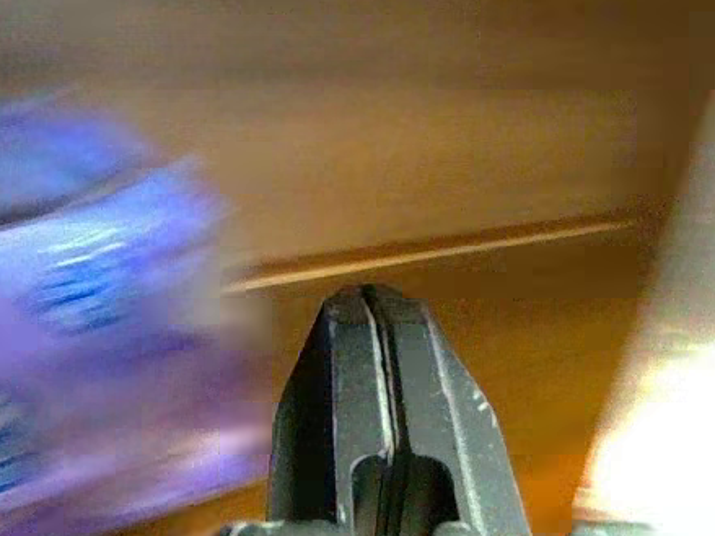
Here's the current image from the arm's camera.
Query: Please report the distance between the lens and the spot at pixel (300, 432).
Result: 7.6 centimeters
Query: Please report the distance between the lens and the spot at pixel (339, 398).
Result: 7.6 centimeters
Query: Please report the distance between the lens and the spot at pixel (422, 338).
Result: 8.6 centimeters
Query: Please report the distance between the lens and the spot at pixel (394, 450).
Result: 7.2 centimeters
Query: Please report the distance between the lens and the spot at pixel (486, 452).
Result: 7.3 centimeters
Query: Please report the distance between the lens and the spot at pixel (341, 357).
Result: 8.2 centimeters
